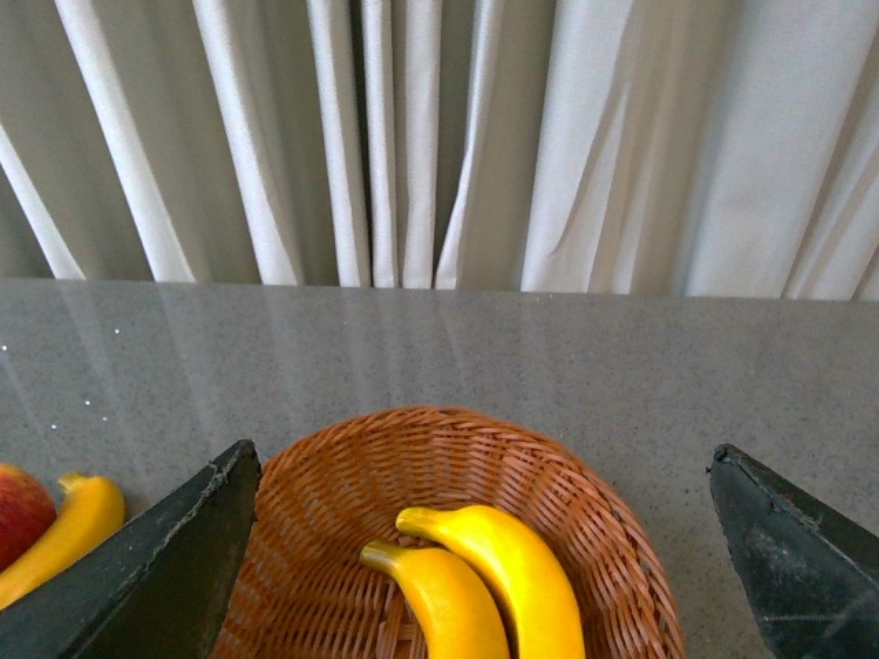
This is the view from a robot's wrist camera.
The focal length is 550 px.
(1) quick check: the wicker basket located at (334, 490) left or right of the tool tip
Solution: left
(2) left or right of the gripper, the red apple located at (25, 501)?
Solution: left
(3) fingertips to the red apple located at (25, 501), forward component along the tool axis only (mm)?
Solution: 154 mm
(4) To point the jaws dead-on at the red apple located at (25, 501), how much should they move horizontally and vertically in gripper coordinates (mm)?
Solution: 256 mm to the left; 178 mm down
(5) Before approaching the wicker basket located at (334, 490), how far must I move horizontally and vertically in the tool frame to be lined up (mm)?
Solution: 74 mm to the left; 183 mm down
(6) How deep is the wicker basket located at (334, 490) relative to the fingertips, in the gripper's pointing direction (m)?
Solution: 0.170 m
